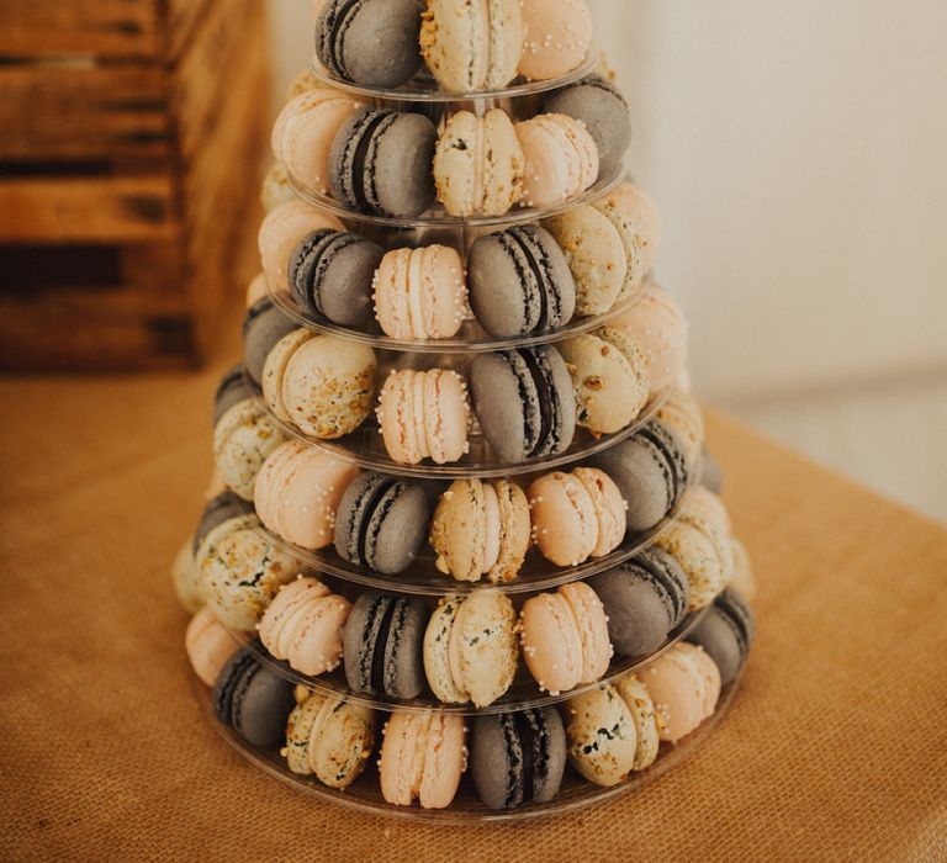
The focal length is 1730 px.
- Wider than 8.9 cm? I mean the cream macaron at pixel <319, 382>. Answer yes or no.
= No.
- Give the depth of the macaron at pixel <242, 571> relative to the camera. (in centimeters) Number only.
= 70.6
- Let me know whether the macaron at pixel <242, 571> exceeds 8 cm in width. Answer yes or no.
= No.
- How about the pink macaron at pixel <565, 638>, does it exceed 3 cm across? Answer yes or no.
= Yes.
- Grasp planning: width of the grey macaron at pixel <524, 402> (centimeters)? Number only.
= 4.2
